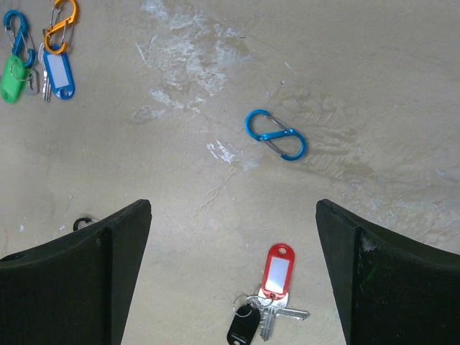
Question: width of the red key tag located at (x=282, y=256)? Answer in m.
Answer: 0.02

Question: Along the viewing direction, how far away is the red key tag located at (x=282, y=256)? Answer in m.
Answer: 0.23

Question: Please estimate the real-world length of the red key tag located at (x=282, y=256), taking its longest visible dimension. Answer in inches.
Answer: 2

